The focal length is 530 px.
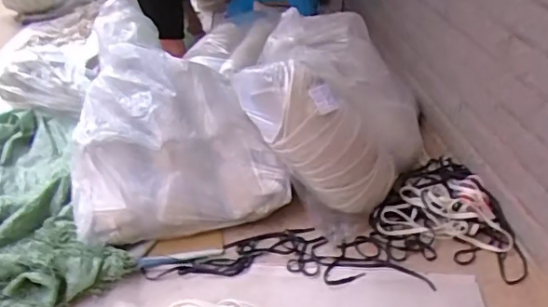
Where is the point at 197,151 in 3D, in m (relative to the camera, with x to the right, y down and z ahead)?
(-0.151, -0.005, 1.046)

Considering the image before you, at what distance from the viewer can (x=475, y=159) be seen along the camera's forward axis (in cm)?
108.4

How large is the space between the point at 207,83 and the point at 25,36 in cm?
147.1

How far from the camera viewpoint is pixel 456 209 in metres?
1.013

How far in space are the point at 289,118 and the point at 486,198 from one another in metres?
0.413

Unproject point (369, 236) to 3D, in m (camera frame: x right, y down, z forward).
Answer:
(0.185, 0.161, 1.033)

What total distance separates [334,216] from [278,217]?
0.402 ft

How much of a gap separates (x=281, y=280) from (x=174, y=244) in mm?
234

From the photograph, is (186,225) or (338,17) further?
(338,17)

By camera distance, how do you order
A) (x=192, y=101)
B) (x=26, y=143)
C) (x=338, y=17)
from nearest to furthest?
(x=192, y=101)
(x=338, y=17)
(x=26, y=143)

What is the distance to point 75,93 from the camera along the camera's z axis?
60.25 inches

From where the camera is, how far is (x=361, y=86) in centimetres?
104.2

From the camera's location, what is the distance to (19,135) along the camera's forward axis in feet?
4.514

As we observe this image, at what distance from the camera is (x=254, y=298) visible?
3.009ft

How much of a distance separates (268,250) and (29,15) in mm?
1985

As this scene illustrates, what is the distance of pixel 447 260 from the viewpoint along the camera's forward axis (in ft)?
3.151

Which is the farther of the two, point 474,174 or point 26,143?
point 26,143

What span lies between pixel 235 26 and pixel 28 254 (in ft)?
2.707

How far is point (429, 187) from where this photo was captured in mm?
1088

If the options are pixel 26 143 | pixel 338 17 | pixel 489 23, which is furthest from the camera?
pixel 26 143

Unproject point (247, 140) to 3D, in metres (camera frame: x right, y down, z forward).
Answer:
(-0.053, -0.027, 1.070)

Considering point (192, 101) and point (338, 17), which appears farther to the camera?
point (338, 17)

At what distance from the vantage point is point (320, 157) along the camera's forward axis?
98.4 centimetres
